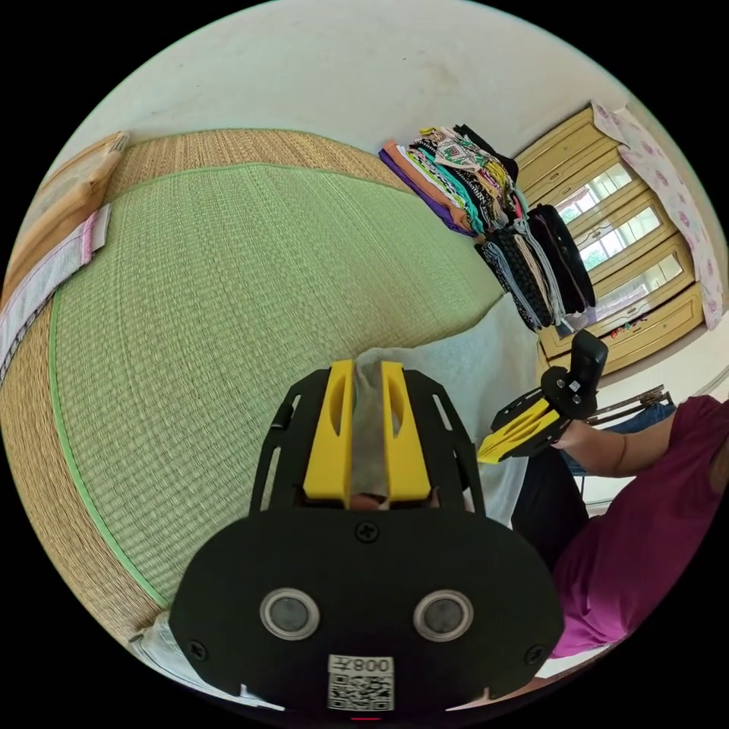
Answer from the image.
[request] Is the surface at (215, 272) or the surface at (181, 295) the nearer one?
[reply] the surface at (181, 295)
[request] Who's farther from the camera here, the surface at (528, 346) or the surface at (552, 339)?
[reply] the surface at (552, 339)
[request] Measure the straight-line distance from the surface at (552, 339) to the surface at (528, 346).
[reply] 1.56 meters
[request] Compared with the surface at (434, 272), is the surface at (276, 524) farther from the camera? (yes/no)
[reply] no
